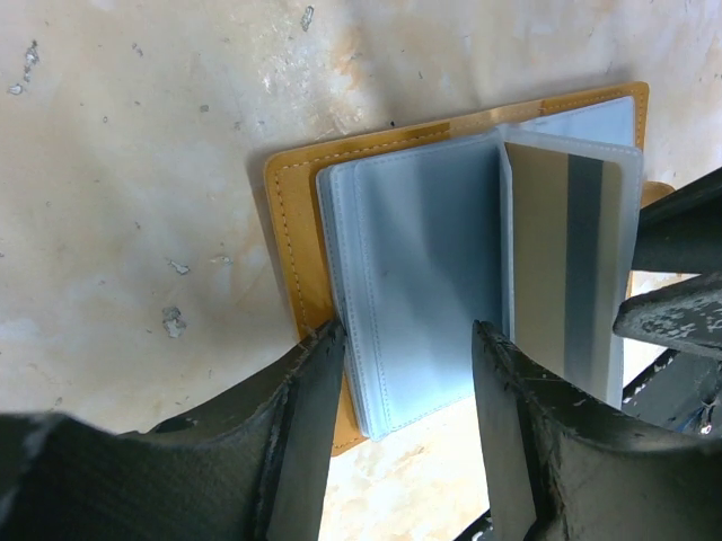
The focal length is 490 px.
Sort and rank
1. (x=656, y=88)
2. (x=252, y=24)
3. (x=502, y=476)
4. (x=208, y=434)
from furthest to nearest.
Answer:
(x=656, y=88) > (x=252, y=24) > (x=502, y=476) > (x=208, y=434)

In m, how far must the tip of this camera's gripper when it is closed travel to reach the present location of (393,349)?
0.012

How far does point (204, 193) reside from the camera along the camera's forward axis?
12.7 cm

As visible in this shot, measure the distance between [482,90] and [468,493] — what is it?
0.563 feet

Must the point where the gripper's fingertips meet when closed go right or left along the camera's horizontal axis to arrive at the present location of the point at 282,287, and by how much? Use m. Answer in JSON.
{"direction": "left", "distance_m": 0.036}

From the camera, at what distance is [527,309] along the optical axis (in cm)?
16.3

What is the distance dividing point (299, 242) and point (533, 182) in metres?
0.072

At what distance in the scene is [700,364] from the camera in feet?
0.947

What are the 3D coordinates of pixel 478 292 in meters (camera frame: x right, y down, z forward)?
(0.041, 0.008, 0.168)

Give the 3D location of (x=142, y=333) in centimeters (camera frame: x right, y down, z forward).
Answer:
(-5.6, 1.6, 13.0)

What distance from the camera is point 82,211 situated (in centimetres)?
11.6

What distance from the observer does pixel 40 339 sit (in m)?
0.120

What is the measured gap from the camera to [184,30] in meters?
0.114

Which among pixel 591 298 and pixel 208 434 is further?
pixel 591 298

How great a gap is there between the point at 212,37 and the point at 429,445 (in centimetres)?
16.1

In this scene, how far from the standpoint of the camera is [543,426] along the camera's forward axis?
0.236ft

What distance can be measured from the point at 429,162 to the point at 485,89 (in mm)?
35

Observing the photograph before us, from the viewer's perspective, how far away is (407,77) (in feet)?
0.467

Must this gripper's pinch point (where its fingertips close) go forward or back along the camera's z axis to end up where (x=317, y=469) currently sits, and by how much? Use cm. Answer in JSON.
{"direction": "back", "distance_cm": 3.6}

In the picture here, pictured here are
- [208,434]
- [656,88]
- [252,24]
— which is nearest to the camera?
[208,434]

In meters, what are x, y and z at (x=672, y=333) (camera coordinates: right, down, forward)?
(0.075, 0.015, 0.111)

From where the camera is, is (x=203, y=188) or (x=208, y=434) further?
(x=203, y=188)

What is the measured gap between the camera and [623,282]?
0.121m

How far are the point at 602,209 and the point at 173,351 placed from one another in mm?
119

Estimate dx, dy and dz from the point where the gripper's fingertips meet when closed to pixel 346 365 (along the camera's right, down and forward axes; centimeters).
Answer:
(-1.8, 1.1, 0.9)

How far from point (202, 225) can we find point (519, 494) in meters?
0.097

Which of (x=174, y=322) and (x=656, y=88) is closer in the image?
(x=174, y=322)
